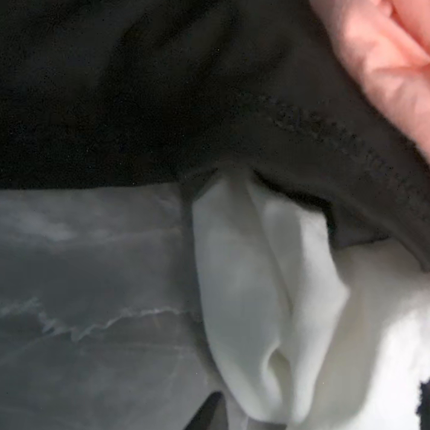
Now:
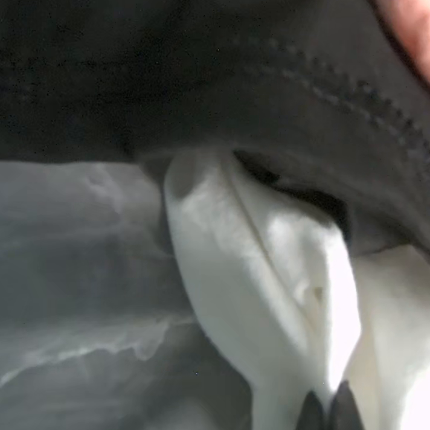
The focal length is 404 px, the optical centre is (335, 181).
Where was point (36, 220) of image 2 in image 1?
[126, 224]
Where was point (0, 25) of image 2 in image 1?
[101, 104]
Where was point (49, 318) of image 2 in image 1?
[135, 287]
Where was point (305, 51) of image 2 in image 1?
[272, 97]
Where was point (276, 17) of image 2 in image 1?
[255, 77]
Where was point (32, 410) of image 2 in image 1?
[125, 345]
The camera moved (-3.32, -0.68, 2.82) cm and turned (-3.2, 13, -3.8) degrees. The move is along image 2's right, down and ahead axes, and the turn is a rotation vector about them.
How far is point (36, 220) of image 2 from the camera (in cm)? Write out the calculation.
Match in image 1: (126, 224)
Lens distortion: small
With the camera's turn undone = (126, 224) rotated by (3.2, -13, 3.8) degrees = (-9, 187)
Parallax in x = -9 - 36 = -45 px
Pixels from centre = -9 - 335 = -344 px
Depth = (focal length * move right - pixels from centre * move ahead) / parallax = (404 * (-3.32) - (-344) * 2.82) / (-45) = (-1341.28 - (-970.08)) / (-45) = -371.2 / (-45) = 8.2 cm
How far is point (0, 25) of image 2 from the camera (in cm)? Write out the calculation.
Match in image 1: (101, 104)
Lens distortion: small, but non-square pixels can throw off triangulation
Depth: about 7.2 cm
